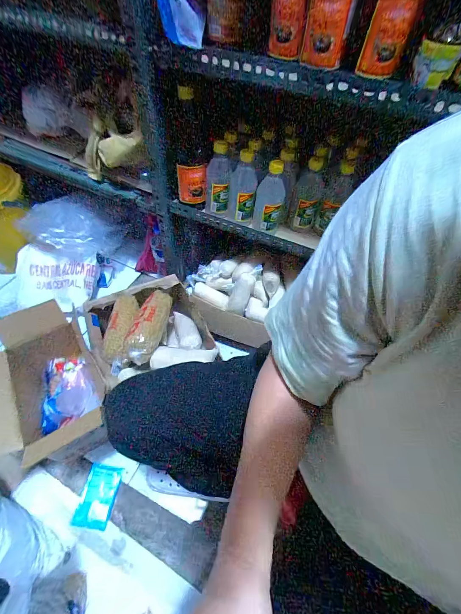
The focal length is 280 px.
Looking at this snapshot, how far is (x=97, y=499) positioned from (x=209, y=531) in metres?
0.281

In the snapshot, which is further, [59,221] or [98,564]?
[59,221]

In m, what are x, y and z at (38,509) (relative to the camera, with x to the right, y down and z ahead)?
(-0.454, 0.479, 0.654)

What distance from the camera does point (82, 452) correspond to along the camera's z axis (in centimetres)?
72.0

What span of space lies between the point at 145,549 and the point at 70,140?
41.81 inches

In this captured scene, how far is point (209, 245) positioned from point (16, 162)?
0.725 meters

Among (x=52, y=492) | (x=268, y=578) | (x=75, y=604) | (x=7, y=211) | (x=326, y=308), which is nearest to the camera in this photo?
(x=326, y=308)

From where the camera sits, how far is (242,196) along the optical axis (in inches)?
25.13

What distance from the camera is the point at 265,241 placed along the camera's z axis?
694 millimetres

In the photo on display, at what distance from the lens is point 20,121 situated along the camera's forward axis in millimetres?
779

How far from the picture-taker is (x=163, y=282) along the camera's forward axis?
82.0 cm

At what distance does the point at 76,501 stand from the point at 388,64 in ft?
3.387

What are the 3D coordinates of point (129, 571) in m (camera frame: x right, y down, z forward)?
(-0.221, 0.580, 0.606)

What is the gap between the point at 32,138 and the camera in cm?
81.8

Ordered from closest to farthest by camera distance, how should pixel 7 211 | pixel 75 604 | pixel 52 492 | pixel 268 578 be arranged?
pixel 268 578 < pixel 75 604 < pixel 52 492 < pixel 7 211

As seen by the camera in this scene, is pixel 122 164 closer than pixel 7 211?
Yes

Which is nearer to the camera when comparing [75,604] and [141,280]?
[75,604]

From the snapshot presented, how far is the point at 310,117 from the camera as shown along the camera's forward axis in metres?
0.495

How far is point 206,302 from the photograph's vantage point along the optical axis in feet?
2.729

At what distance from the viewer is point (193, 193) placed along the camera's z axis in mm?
687

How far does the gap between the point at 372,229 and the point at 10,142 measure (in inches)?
44.44

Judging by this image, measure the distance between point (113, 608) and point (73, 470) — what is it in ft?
0.952

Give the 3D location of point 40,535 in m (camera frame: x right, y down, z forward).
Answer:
(-0.422, 0.507, 0.614)
